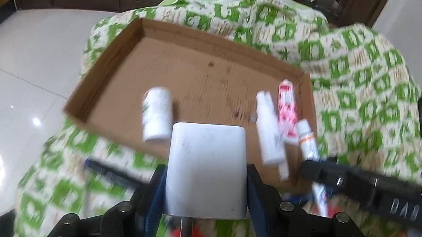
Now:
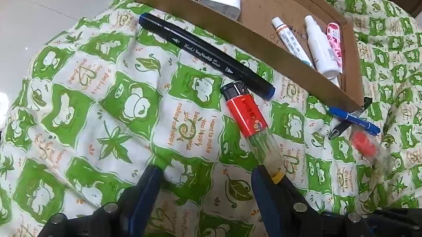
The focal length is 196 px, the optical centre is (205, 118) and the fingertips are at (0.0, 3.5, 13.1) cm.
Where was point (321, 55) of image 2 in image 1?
[267, 145]
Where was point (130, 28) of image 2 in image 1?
[81, 176]
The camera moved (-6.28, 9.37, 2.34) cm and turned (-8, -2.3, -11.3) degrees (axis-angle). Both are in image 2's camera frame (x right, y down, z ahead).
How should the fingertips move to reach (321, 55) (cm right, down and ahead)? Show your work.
Match in image 1: (267, 145)
Lens distortion: too large to triangulate
Estimated depth ≈ 19.7 cm
Right of the camera ≈ 14.1 cm
Down from the camera ≈ -7.7 cm
From the fingertips = (right, down, depth) − fingertips = (14.1, -7.7, 19.7) − (0.0, 3.5, 13.1) = (14.1, -11.2, 6.6) cm
Would closing now pinch that exact spot? no
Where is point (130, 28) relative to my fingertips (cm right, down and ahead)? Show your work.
Match in image 1: (81, 176)
Lens distortion: too large to triangulate
Estimated depth ≈ 15.7 cm
Right of the camera ≈ -6.8 cm
Down from the camera ≈ -8.3 cm
From the fingertips = (right, down, depth) − fingertips = (-6.8, -8.3, 15.7) − (0.0, 3.5, 13.1) = (-6.8, -11.8, 2.6) cm
Would closing now pinch that exact spot? no
